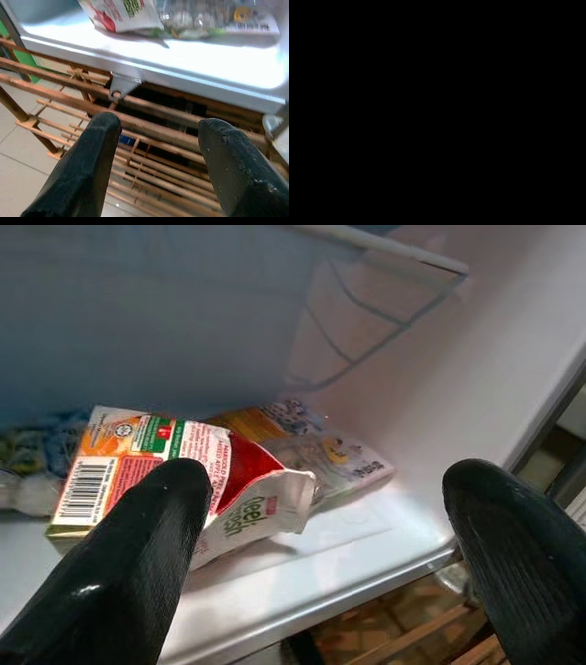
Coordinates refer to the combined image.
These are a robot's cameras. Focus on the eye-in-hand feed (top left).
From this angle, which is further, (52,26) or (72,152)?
(52,26)

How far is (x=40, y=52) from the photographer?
295mm

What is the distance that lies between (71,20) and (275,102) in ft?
1.00

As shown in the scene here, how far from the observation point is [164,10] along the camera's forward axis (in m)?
0.24

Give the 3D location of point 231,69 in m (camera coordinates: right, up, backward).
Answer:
(0.098, 0.042, -0.204)

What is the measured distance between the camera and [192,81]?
0.21 meters

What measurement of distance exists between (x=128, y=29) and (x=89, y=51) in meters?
0.06

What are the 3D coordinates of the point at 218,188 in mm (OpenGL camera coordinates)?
(33, -36, -81)

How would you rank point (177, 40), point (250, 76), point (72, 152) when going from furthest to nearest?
1. point (177, 40)
2. point (250, 76)
3. point (72, 152)

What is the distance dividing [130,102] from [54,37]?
151 mm

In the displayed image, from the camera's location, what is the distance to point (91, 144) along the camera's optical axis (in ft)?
0.22

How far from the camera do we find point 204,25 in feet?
0.73

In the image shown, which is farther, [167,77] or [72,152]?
[167,77]

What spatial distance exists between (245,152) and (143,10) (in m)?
0.20

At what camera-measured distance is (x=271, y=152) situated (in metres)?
0.18

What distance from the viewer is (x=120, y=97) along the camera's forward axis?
0.23m

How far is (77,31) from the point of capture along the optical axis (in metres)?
0.27
